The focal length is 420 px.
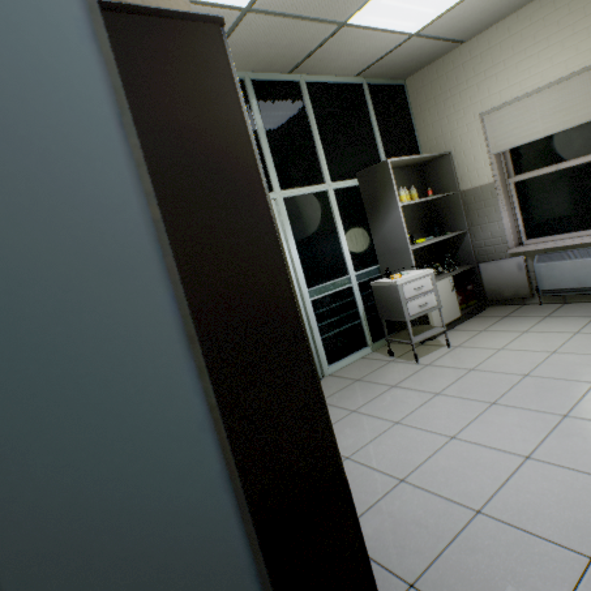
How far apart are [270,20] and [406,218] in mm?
2877

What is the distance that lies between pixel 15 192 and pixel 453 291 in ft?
16.5

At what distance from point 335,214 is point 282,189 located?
72cm

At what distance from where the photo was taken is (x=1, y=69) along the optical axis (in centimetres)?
38

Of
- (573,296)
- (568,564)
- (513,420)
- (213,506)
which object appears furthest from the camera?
(573,296)

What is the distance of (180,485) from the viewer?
17.7 inches

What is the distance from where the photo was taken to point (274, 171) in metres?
4.37

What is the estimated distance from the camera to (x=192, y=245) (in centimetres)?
125

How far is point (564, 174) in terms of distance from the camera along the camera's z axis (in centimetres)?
434

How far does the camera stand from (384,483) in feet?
7.99

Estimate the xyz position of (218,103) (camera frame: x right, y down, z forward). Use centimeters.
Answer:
(-24, -60, 131)

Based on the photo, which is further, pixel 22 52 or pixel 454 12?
pixel 454 12

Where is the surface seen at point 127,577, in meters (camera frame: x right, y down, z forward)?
(-0.15, 0.26, 0.42)

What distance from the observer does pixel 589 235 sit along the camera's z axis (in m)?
4.30

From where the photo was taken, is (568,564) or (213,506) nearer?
(213,506)

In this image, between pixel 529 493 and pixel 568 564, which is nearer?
pixel 568 564

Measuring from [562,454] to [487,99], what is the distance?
164 inches

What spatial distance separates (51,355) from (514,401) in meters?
3.11

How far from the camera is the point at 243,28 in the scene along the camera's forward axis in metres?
3.38

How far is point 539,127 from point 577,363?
2686mm

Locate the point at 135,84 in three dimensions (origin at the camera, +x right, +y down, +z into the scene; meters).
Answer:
(-0.44, -0.59, 1.18)

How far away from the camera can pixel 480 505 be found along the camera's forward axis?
2016 mm

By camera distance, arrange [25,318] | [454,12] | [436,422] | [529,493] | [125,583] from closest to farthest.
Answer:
[25,318]
[125,583]
[529,493]
[436,422]
[454,12]
